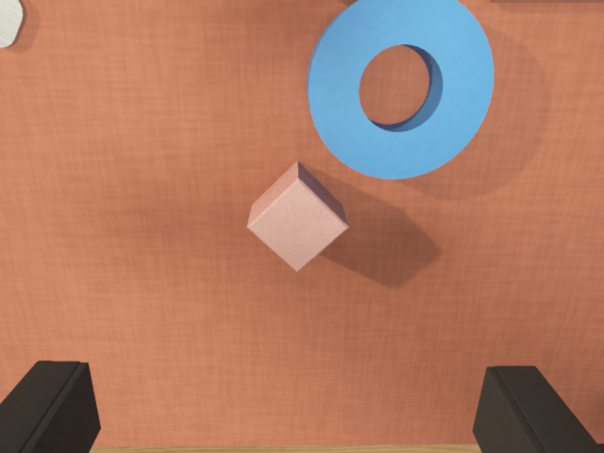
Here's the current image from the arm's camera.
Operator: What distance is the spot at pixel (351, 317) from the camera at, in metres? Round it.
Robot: 0.23 metres
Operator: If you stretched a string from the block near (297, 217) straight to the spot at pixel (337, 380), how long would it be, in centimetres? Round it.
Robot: 11 centimetres
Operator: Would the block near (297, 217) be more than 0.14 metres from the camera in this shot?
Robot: yes
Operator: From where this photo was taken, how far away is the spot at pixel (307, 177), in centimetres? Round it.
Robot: 19 centimetres
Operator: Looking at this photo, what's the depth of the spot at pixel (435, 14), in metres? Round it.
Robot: 0.16 metres
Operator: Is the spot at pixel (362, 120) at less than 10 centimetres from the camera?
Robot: no
